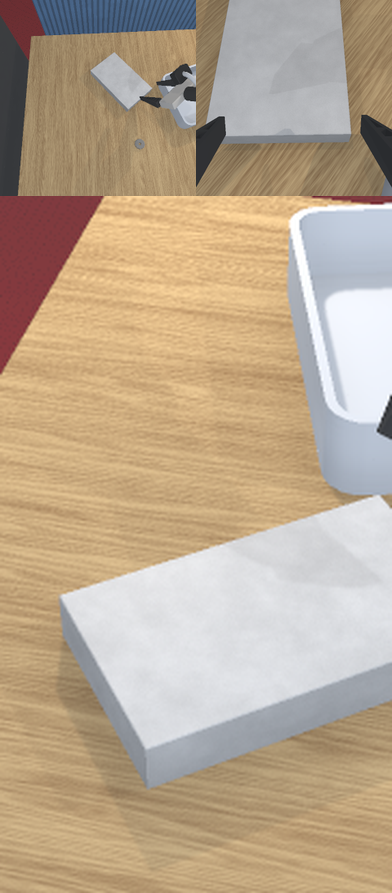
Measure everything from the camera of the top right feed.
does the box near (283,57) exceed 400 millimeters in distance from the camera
no
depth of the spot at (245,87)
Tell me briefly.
252 millimeters or so.
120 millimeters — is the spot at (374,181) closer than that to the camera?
no
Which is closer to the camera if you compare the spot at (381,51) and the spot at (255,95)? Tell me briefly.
The spot at (255,95) is the nearer one.
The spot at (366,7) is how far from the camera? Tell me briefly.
Approximately 315 millimeters.
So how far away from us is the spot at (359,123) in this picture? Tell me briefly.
Maybe 258 millimeters.
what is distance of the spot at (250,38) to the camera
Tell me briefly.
Maybe 275 millimeters.
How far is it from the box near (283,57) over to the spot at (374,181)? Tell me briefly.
Best guess: 157 millimeters.
